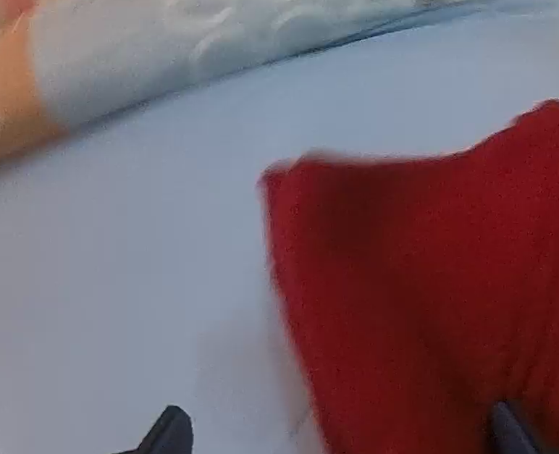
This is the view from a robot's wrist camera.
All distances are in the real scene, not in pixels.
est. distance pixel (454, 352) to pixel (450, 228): 51 millimetres
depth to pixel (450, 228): 150 millimetres
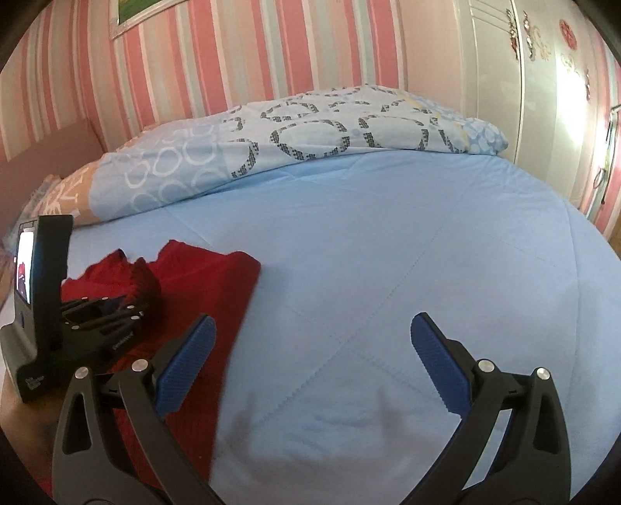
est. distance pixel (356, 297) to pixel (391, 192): 229 millimetres
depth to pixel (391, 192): 390 millimetres
